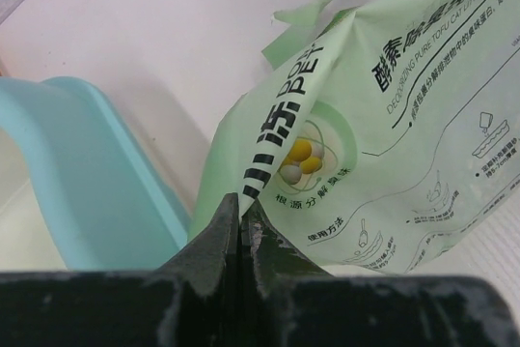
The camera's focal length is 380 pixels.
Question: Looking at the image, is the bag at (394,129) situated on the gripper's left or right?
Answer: right

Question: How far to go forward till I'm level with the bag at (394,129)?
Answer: 1.1 in

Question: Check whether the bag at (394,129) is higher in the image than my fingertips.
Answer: yes

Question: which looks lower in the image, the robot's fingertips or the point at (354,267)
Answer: the point at (354,267)

